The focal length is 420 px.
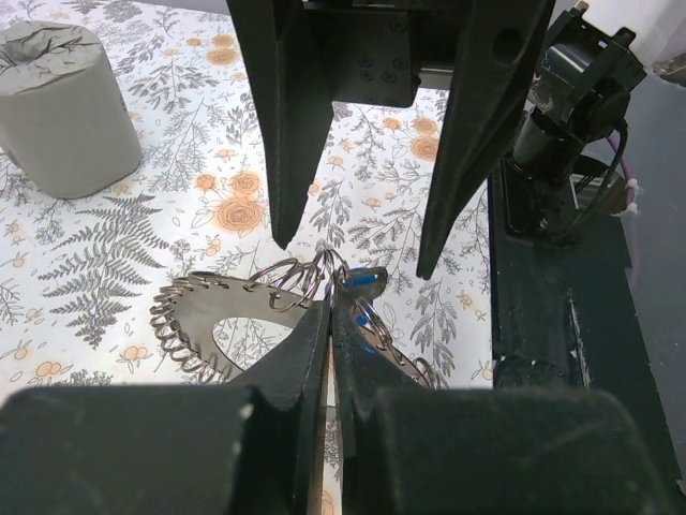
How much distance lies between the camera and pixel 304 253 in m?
0.372

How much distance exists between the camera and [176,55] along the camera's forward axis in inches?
21.55

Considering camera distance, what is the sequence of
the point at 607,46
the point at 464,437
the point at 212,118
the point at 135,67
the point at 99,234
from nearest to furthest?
the point at 464,437, the point at 607,46, the point at 99,234, the point at 212,118, the point at 135,67

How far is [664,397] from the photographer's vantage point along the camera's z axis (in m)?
0.313

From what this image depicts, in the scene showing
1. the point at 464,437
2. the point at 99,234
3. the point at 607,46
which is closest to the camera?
the point at 464,437

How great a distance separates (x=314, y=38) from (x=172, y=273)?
0.811 feet

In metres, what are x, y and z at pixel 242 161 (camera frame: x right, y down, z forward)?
(-0.095, -0.104, 0.437)

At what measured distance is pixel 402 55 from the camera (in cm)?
16.3

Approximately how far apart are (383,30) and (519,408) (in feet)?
0.515

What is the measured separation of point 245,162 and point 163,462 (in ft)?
1.409

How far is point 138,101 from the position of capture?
0.486 meters

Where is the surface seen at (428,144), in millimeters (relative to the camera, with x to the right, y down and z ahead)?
(105, -131, 469)

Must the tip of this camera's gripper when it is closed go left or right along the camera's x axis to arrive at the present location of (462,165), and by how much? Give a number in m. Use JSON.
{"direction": "right", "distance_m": 0.043}

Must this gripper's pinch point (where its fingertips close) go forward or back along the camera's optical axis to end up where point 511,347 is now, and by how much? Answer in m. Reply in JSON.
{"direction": "forward", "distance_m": 0.182}

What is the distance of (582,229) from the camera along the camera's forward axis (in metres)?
0.395

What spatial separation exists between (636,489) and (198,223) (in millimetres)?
388

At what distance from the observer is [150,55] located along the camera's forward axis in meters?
0.544

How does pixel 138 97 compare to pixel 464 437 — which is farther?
pixel 138 97

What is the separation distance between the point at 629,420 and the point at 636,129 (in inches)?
24.16

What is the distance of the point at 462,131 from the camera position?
0.433 ft

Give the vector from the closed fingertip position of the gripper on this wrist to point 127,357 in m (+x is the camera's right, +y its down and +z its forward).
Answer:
(-0.152, 0.053, 0.159)

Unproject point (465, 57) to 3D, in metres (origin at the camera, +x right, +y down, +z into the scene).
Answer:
(0.039, -0.060, 0.123)

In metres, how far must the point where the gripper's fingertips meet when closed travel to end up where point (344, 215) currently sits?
0.260

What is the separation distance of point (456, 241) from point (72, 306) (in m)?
0.330

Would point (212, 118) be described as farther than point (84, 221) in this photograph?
Yes

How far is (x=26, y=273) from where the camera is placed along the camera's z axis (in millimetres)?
346

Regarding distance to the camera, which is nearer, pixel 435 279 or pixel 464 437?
pixel 464 437
